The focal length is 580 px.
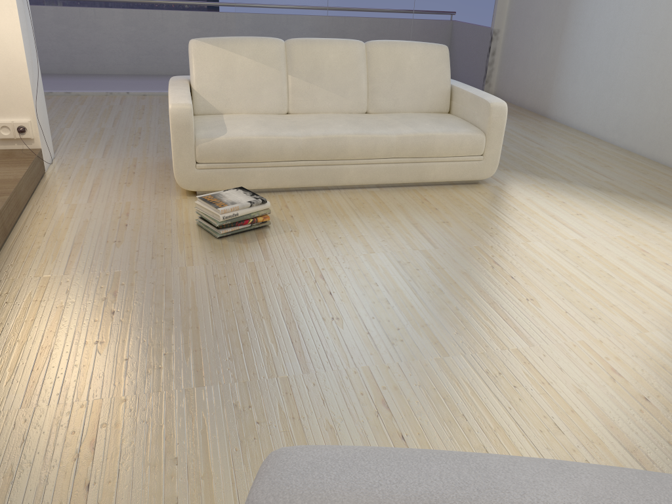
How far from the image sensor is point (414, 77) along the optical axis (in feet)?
13.7

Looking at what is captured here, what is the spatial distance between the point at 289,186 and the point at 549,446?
235cm

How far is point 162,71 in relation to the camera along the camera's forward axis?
717 centimetres

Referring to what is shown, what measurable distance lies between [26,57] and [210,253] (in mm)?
1842

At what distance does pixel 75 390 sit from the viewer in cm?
190

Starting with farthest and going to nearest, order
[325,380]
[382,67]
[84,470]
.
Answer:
[382,67]
[325,380]
[84,470]

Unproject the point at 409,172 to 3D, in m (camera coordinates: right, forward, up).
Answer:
(0.48, 3.85, 0.52)

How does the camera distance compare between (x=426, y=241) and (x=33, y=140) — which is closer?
(x=426, y=241)

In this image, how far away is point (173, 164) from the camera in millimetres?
3436

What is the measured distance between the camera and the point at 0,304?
2350mm

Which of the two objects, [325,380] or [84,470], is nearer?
[84,470]

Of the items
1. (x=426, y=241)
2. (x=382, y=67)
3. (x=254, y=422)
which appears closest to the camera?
(x=254, y=422)

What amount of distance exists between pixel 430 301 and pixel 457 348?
1.15 ft

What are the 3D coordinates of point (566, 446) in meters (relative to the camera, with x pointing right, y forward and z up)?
(0.70, 1.78, -0.60)

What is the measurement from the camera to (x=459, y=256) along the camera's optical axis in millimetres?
2971

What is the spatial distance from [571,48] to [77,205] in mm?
4811

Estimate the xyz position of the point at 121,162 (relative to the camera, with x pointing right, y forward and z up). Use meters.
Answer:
(-1.51, 4.08, 0.63)

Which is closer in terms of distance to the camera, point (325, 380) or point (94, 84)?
point (325, 380)

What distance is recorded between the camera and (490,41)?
6.92 m

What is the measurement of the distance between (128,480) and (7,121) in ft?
9.44

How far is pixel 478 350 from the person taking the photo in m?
2.22

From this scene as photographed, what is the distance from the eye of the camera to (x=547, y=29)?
6067mm

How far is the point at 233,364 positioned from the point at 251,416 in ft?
0.92
